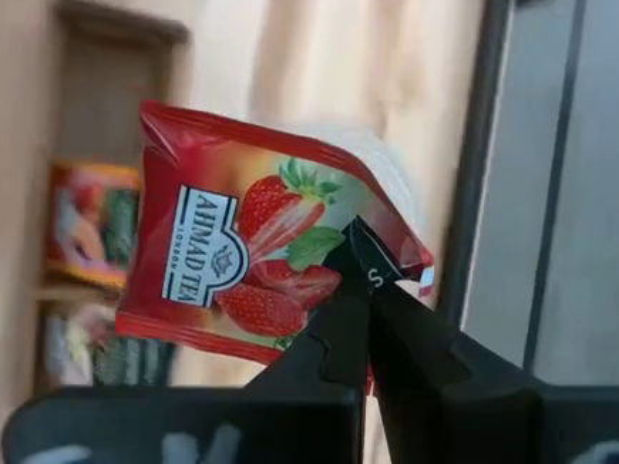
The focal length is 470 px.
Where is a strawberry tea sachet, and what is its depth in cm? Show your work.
Location: (271, 221)
Edges: (253, 358), (297, 137)
Size in the image = sqrt((297 - 253)**2 + (358 - 137)**2) = 225 px
True size ~ 5.6 cm
Depth = focal length * true size / size in the image = 470 * 5.6 / 225 = 11.7 cm
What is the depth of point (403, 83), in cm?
42.4
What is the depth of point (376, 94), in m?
0.409
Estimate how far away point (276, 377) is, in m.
0.061
